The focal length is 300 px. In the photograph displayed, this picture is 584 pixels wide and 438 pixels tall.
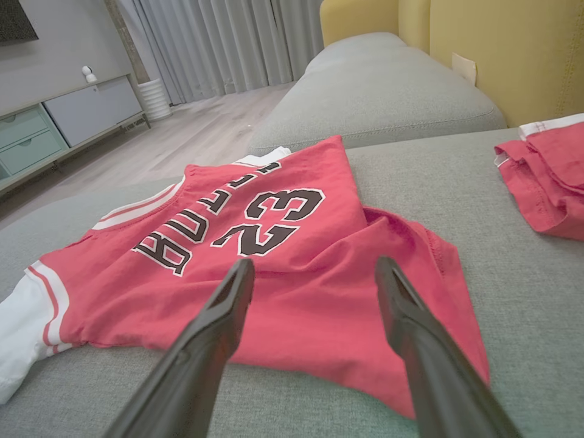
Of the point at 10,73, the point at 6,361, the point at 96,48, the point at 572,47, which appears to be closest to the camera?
the point at 6,361

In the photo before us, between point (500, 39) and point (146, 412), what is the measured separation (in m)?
0.84

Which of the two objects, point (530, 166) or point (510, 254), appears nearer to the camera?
point (510, 254)

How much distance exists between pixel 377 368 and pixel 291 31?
3884mm

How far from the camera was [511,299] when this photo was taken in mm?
164

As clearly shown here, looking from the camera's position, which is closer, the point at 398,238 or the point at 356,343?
the point at 356,343

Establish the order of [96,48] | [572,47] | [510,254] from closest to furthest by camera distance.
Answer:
1. [510,254]
2. [572,47]
3. [96,48]

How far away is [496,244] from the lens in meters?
0.20

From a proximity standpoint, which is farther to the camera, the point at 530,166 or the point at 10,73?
the point at 10,73

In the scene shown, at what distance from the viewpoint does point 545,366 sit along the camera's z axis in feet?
0.43

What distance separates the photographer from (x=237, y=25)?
3462 mm

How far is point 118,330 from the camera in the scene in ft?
0.68

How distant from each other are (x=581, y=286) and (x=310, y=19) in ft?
12.52

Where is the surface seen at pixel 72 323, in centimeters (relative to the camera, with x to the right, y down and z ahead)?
(-16.1, 7.7, 22.0)

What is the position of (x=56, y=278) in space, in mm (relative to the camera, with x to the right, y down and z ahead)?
(-217, 55, 280)

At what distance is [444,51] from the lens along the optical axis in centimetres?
108.3

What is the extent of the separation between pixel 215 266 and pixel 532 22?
65.6 cm

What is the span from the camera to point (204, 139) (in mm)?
2217

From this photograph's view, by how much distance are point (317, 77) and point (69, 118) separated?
203.3 cm

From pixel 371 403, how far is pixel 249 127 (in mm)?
2252

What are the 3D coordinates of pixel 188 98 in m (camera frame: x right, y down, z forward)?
(-1.299, -1.513, 3.990)

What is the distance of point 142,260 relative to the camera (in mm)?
257

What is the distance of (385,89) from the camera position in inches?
28.57
